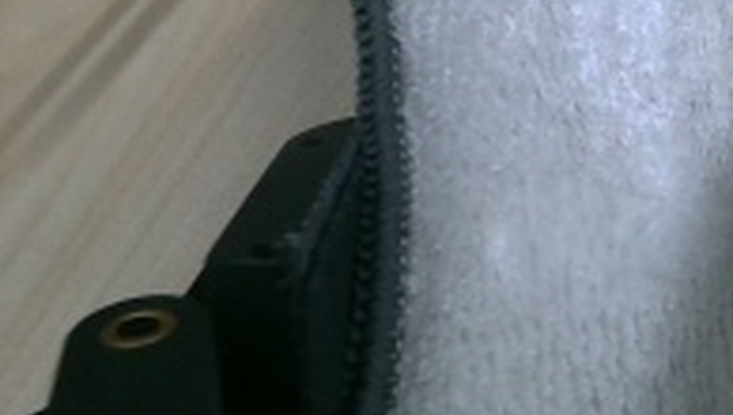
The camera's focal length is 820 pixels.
[request] camera to the point at (228, 175) distance pls
I need it in cm.
[reply] 14.2
[request] Depth check: is the point at (323, 303) in front of the point at (553, 81) from the camera's point of view? Return a boolean.
[reply] true
[request] Tell me how far into the scene the point at (595, 16) sits, measured from the camera. I need it in cm.
[reply] 10.8
[request] From the viewpoint of this shot, is the point at (213, 20) under 20 centimeters away? Return a boolean.
[reply] true
[request] How far into the scene is the point at (557, 281), counting from the camera in cm?
[reply] 9.0
[request] the depth at the point at (47, 84) in cm?
[reply] 15.1
